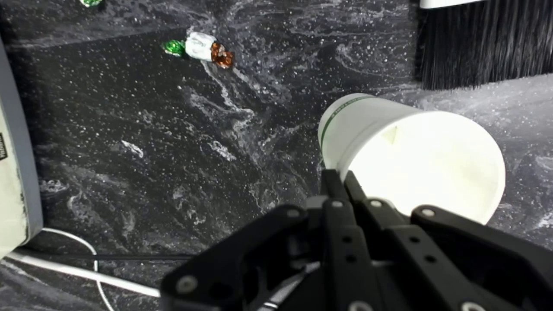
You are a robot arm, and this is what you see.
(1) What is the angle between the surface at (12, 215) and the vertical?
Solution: 3°
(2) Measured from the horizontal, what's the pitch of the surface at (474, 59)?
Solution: 3°
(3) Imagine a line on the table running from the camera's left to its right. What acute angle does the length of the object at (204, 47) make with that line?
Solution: 13°
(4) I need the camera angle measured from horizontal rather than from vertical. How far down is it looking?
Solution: 65°
